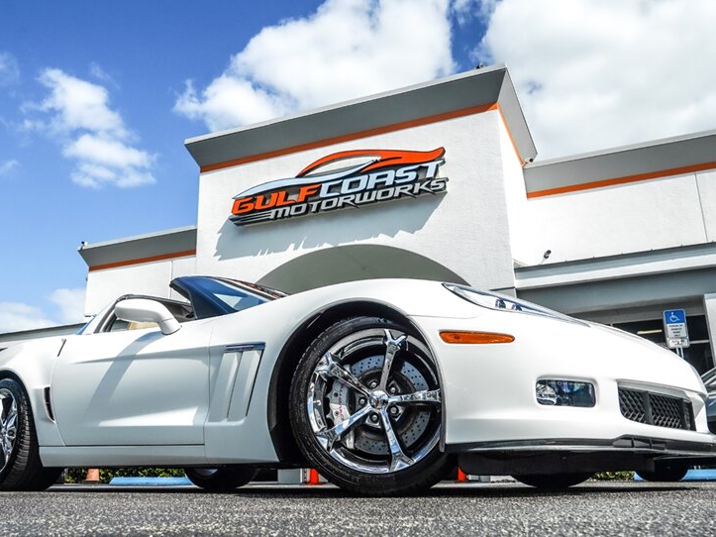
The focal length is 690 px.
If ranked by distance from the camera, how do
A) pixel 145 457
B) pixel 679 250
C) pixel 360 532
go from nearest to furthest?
pixel 360 532 → pixel 145 457 → pixel 679 250

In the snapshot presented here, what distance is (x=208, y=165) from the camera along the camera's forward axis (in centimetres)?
1737

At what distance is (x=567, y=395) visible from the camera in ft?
9.27

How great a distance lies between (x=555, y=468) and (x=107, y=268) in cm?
1971

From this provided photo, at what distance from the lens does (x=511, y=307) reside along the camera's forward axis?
10.2 ft

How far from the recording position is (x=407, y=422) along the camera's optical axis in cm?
295

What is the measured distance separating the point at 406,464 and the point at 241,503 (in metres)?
0.69

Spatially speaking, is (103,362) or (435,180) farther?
(435,180)

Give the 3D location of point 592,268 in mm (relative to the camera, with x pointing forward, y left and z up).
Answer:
(13570, -4607, -9)

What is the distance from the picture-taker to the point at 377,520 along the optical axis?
1.88 m

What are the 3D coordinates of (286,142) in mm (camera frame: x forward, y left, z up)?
(16378, 1704, 3018)

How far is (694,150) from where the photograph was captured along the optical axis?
14.9 metres

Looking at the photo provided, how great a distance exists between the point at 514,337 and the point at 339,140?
13.4 m

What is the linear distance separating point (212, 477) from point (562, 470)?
9.81 feet

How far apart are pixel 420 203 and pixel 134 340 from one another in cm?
1132

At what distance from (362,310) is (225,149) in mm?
14516

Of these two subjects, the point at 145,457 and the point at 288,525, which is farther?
the point at 145,457

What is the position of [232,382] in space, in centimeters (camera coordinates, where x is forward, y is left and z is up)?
(339, 62, -57)

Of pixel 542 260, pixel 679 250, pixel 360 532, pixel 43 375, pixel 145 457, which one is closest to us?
pixel 360 532

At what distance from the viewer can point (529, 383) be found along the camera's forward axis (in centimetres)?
277

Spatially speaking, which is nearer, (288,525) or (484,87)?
(288,525)

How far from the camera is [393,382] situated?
302 centimetres

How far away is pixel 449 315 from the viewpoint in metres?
2.97
